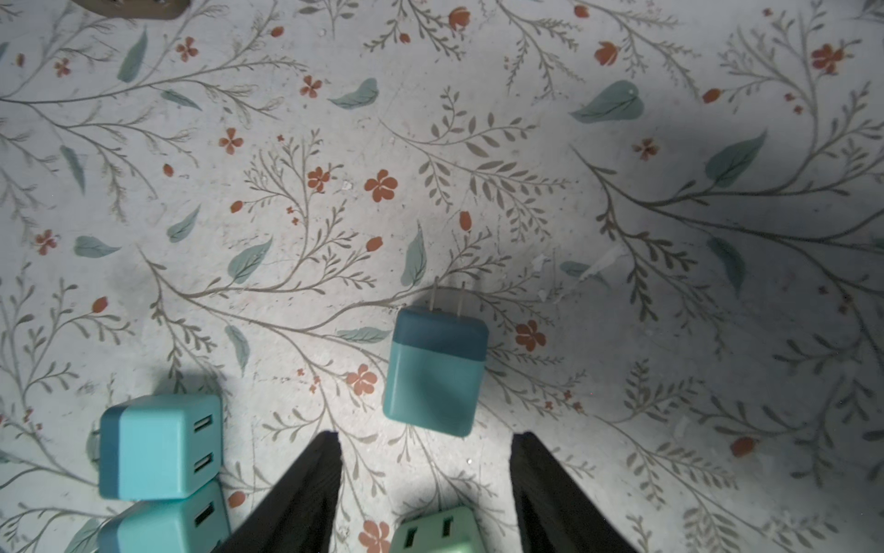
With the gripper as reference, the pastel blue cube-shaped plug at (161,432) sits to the left.
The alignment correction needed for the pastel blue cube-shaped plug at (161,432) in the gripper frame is 12.9cm to the left and 4.2cm down.
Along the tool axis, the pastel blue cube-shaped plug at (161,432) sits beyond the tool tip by 3.7cm.
